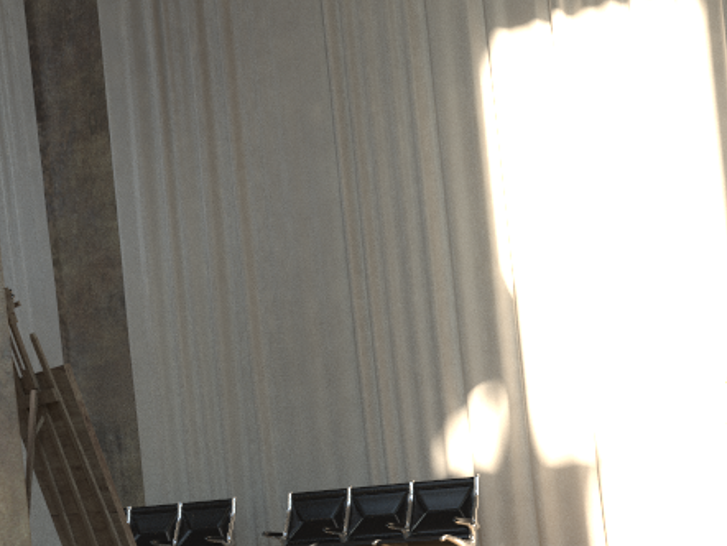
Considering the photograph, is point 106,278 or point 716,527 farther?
point 106,278

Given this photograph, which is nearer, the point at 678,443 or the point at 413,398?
the point at 678,443

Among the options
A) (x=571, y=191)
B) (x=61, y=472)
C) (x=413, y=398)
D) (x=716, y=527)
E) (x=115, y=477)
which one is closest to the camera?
(x=61, y=472)

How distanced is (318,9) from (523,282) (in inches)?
126

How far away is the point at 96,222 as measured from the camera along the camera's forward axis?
48.0 ft

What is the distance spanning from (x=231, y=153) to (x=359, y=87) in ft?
4.66

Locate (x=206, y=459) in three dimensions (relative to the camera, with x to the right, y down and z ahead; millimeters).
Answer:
(-1486, 1765, 13603)

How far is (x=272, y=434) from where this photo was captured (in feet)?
43.4

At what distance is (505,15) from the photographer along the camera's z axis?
480 inches

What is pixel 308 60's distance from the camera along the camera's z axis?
13172 mm

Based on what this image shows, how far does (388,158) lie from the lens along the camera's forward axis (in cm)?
1273

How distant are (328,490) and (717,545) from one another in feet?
10.6

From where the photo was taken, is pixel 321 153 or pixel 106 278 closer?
pixel 321 153

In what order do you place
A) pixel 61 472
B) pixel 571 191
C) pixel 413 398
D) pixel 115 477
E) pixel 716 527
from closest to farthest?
1. pixel 61 472
2. pixel 716 527
3. pixel 571 191
4. pixel 413 398
5. pixel 115 477

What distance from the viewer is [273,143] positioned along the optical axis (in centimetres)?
1333

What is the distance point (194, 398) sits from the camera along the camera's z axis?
44.9 feet

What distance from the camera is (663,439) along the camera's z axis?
1126cm

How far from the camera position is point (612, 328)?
37.9 ft

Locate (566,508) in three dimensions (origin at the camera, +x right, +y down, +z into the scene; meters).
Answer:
(1.66, 1.92, 11.64)

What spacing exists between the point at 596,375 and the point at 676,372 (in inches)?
25.9

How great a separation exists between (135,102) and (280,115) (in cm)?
170

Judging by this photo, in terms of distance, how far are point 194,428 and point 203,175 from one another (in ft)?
7.75

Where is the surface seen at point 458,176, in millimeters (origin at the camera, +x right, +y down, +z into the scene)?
(797, -791, 12308)
